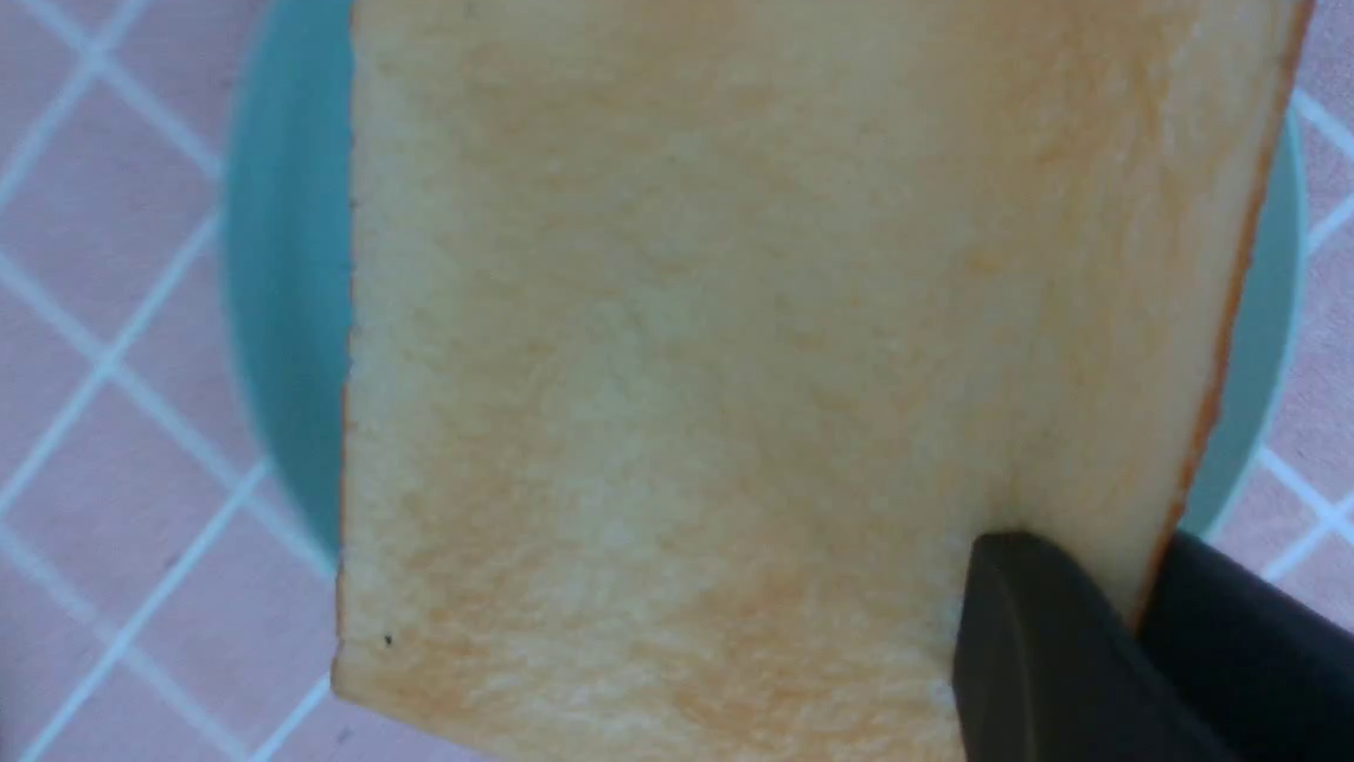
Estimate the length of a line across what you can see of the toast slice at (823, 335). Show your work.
True span ≈ 10.4 cm
Endpoints: (351, 335), (1229, 335)
Apparent span = 1229 - 351 = 878 px
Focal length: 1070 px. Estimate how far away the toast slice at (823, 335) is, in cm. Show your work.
Distance from the camera = focal length × true span / apparent span = 1070 × 10.4 / 878 = 12.7 cm
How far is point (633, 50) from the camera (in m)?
0.129
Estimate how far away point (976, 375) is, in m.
0.121
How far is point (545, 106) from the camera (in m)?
0.132
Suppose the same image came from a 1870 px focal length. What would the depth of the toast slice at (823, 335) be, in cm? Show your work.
Distance from the camera = focal length × true span / apparent span = 1870 × 10.4 / 878 = 22.2 cm
